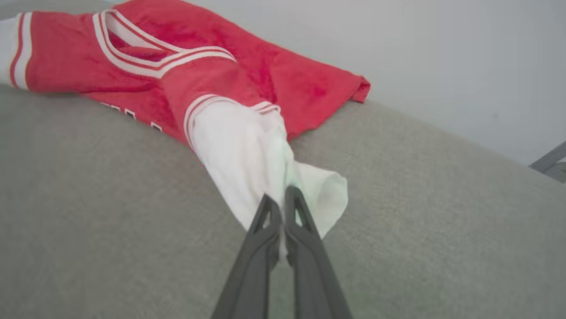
Looking at the point at (58, 160) and the point at (447, 55), what sits nearer the lens is the point at (58, 160).
The point at (18, 289) appears at a camera distance of 16.6 cm.
The camera sees the point at (404, 265) at a depth of 18.2 cm.
The range from the camera to the point at (49, 126) is 25.4 cm.
